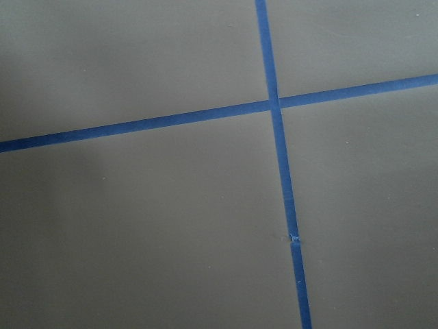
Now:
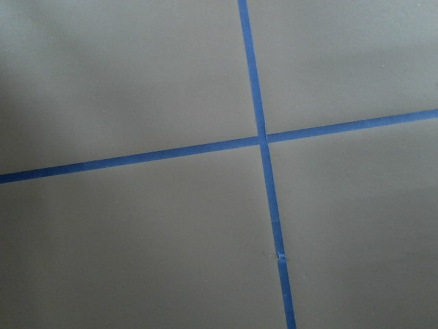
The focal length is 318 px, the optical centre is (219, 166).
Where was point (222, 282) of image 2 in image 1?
[227, 269]
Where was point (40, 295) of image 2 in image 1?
[19, 285]
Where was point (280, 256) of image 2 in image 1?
[293, 238]
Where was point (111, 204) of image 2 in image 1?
[98, 181]
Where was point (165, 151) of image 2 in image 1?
[160, 119]
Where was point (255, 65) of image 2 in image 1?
[266, 14]
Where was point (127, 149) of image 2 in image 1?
[114, 116]
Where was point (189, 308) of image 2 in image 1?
[190, 297]
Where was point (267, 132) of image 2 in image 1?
[280, 95]
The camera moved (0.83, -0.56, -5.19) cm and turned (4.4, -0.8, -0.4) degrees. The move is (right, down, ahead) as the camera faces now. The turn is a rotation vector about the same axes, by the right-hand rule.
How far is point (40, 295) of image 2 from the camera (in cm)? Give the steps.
Match in image 1: (19, 285)
Lens distortion: small
Corrected for the turn = (19, 285) rotated by (-4.4, 0.8, 0.4) degrees = (18, 311)
Parallax in x = 18 - 40 = -22 px
Pixels from centre = 18 - 219 = -201 px
Depth = (focal length * move right - pixels from centre * move ahead) / parallax = (318 * 0.83 - (-201) * (-5.19)) / (-22) = (263.94 - 1043.19) / (-22) = -779.25 / (-22) = 35.4 cm
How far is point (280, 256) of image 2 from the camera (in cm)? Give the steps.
Match in image 1: (293, 238)
Lens distortion: small
Corrected for the turn = (293, 238) rotated by (-4.4, 0.8, 0.4) degrees = (299, 265)
Parallax in x = 299 - 280 = 19 px
Pixels from centre = 299 - 219 = 80 px
Depth = (focal length * move right - pixels from centre * move ahead) / parallax = (318 * 0.83 - 80 * (-5.19)) / 19 = (263.94 - (-415.2)) / 19 = 679.14 / 19 = 35.7 cm
